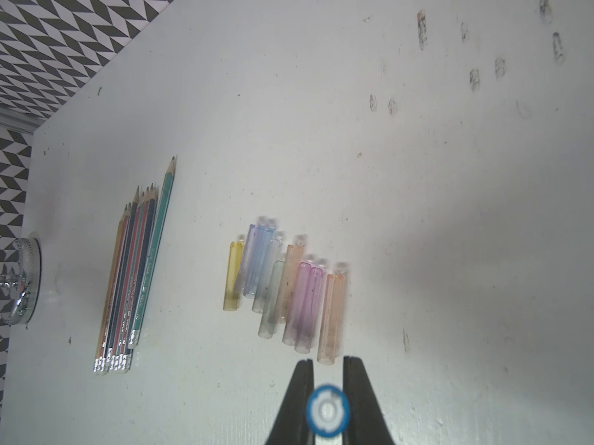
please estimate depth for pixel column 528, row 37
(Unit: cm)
Approximately 11.4 centimeters

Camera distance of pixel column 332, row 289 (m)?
Approximately 0.149 meters

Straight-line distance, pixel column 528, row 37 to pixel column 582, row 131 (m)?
Approximately 0.051 meters

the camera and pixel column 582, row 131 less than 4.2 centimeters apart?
No

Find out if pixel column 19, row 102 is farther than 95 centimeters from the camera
No

